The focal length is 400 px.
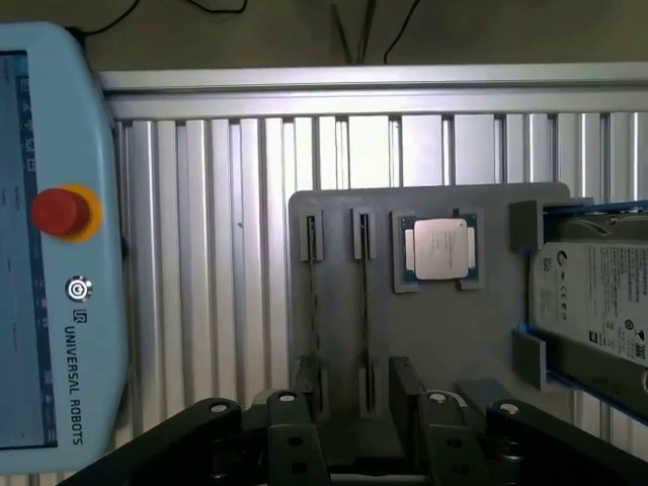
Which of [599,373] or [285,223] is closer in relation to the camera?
[599,373]

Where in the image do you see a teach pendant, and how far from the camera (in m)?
(51,233), 0.240 m

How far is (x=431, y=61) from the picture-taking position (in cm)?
115.1

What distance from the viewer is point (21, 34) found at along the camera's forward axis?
25.6 cm

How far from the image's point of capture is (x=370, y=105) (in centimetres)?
30.0

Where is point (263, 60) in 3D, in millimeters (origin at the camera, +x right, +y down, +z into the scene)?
(-174, -549, 1161)

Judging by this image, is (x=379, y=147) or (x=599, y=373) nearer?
(x=599, y=373)

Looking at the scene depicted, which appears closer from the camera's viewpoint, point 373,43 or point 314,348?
point 314,348

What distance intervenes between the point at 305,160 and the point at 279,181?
25mm

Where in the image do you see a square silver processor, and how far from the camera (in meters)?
(440, 250), 0.279 meters

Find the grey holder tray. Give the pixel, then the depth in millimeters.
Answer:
(446,335), 293 millimeters

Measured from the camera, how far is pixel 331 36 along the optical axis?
116.1 centimetres

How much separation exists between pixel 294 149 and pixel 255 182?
3.9cm

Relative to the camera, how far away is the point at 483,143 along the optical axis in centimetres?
30.0

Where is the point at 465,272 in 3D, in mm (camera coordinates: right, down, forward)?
(100, 18, 280)

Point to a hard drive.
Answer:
[597,305]

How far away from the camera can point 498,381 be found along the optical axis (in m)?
0.294

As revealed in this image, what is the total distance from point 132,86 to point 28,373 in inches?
8.48

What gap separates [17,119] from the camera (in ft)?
0.850

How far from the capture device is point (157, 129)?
0.302m

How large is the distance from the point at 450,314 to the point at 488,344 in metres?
0.037
